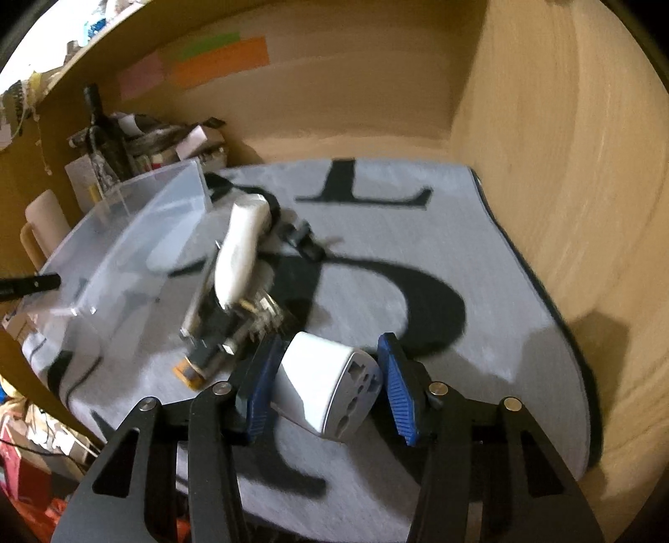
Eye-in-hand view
Taking depth into account, pixel (x=333, y=226) and pixel (x=366, y=388) are 200 mm apart.
Pixel (x=367, y=458) lies at a distance from pixel (x=164, y=162) of about 527 mm.
The depth of pixel (x=366, y=388) is 100 mm.
Pixel (x=492, y=95) has a depth from the camera of 198 mm.
